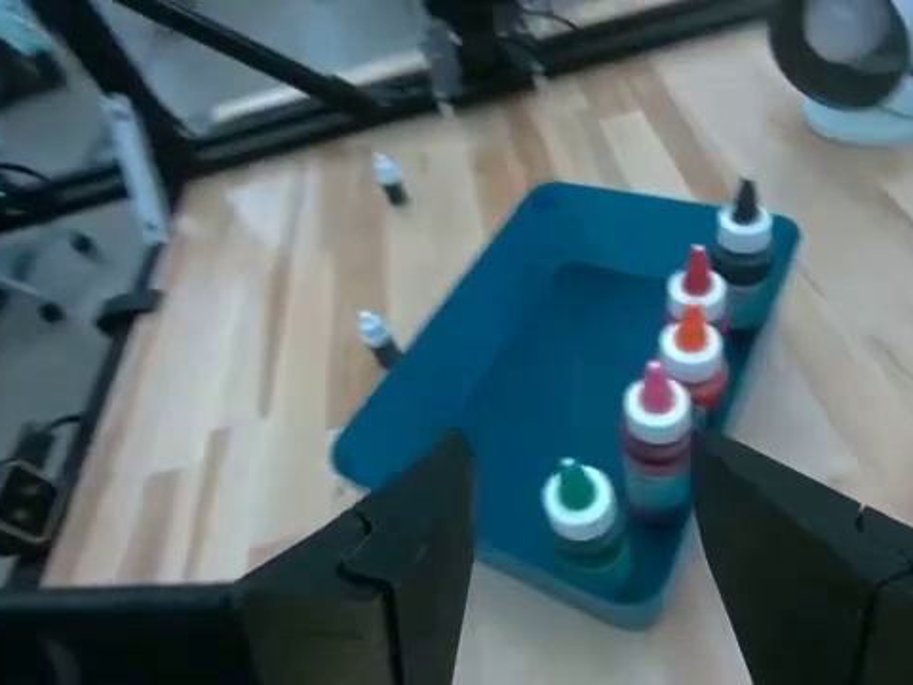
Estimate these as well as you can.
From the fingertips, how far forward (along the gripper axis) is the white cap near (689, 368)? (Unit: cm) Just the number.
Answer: 16.6
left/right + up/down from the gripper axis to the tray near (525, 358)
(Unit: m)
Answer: left by 0.011, down by 0.104
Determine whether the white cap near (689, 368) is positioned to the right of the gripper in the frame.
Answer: yes
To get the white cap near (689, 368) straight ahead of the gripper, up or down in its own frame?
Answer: down
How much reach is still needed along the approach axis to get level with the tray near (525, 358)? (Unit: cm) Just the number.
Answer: 30.6
